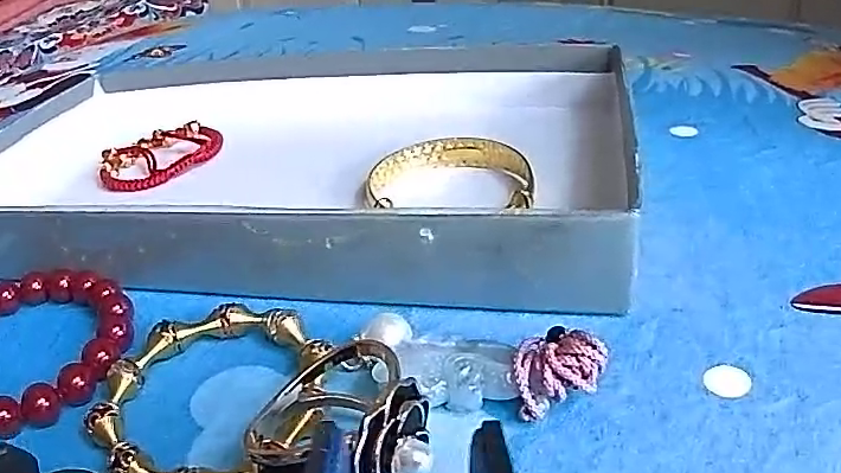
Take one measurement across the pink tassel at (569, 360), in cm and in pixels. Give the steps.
Physical span ≈ 2.3 cm
Endpoints: (516, 388), (603, 343)
Span in the image = √((603 − 516)² + (388 − 343)²) = 98 px
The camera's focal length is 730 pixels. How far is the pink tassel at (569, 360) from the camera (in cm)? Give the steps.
Depth = focal length × physical span ÷ span in the image = 730 × 2.3 ÷ 98 = 17.1 cm
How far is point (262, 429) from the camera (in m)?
0.168
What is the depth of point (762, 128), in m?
0.314
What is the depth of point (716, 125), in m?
0.321
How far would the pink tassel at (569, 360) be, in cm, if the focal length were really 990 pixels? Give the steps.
Depth = focal length × physical span ÷ span in the image = 990 × 2.3 ÷ 98 = 23.2 cm
